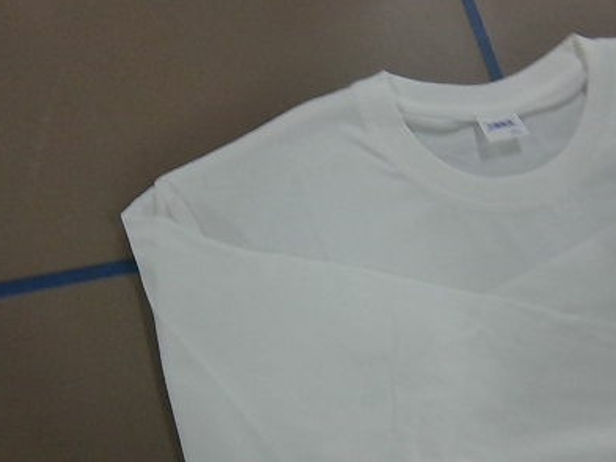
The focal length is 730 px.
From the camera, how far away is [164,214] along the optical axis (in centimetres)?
47.4

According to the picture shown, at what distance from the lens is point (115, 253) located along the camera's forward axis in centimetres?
47.3

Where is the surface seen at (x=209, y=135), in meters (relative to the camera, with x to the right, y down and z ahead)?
(-0.068, -0.065, 0.509)

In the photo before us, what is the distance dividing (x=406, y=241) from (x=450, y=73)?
0.482 feet

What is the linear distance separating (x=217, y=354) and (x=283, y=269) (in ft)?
0.22

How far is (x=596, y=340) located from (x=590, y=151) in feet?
0.43

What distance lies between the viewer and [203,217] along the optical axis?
1.558ft

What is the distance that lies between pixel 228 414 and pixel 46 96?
261 mm

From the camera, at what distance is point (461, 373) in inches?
16.86

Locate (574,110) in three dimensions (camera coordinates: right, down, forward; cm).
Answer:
(18.3, -8.3, 50.8)

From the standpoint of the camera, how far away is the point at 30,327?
1.483 feet

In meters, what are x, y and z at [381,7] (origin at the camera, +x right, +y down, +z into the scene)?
(0.055, -0.169, 0.560)

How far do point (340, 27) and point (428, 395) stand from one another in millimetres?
282

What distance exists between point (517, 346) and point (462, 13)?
0.27 meters

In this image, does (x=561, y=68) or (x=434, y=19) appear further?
(x=434, y=19)

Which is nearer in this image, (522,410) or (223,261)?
(522,410)

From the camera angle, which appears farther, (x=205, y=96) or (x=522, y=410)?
(x=205, y=96)

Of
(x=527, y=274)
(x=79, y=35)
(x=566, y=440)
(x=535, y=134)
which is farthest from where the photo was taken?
(x=79, y=35)

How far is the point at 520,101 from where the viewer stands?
511 millimetres

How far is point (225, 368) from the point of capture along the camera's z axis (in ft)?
1.42

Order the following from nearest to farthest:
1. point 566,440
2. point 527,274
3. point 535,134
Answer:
point 566,440
point 527,274
point 535,134

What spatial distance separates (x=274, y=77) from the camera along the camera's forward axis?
1.739 ft

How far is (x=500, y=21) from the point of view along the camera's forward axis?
1.837 ft
